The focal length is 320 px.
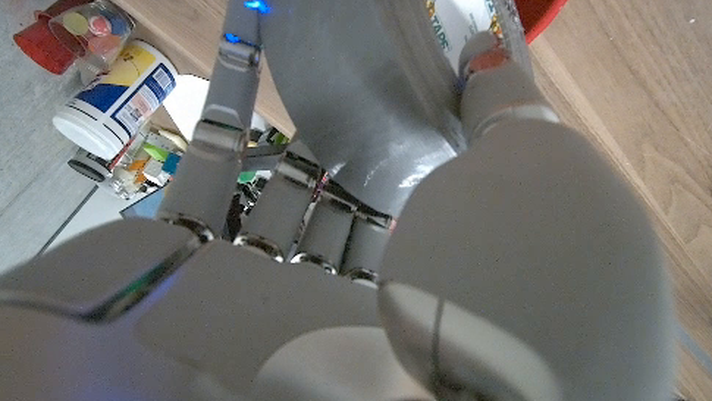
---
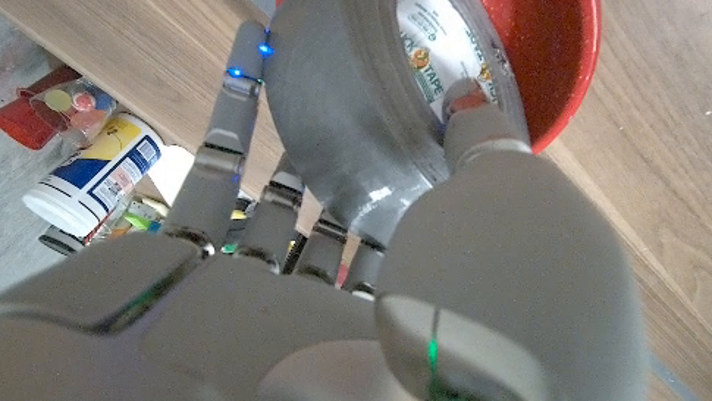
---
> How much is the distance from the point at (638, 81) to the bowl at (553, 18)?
About 75mm
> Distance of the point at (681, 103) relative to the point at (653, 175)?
About 53mm
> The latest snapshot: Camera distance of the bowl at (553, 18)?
About 145mm
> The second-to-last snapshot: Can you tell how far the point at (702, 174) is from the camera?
About 273mm
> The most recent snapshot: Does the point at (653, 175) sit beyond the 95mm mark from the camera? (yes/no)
Yes
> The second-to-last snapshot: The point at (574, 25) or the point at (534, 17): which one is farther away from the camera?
The point at (574, 25)
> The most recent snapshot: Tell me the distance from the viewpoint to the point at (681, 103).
About 175mm
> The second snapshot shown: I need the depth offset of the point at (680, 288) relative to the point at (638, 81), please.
About 99mm
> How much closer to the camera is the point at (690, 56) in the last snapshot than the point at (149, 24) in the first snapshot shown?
243mm
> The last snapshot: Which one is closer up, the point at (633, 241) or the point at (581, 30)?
The point at (581, 30)
